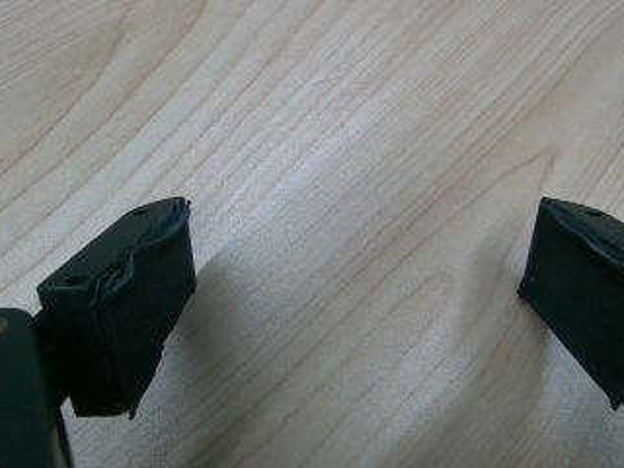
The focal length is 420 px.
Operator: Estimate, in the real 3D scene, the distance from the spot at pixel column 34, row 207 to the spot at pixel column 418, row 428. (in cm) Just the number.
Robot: 10.9
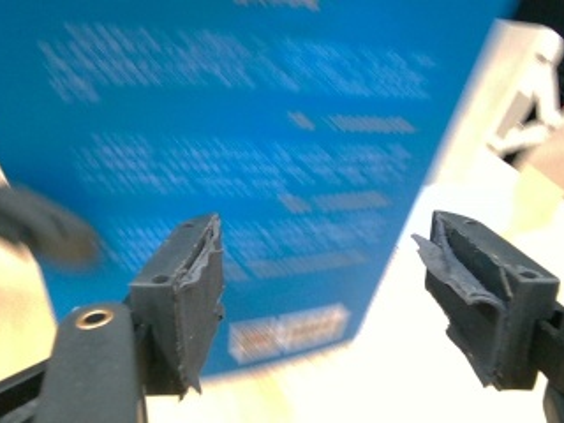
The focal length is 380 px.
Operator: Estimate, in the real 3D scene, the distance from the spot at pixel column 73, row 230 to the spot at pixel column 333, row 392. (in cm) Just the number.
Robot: 17.6
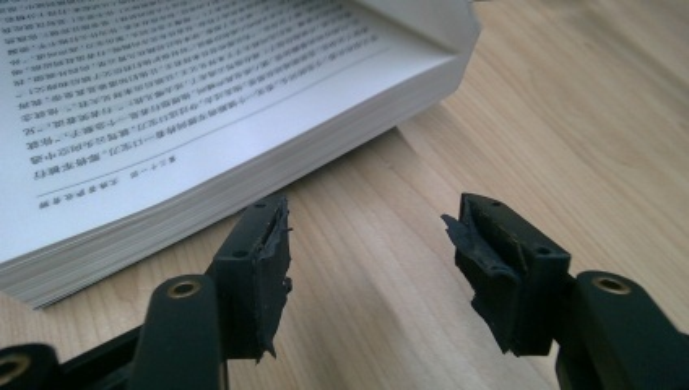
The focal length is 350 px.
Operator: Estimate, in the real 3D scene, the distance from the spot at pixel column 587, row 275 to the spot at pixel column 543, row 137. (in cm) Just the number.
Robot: 14.0
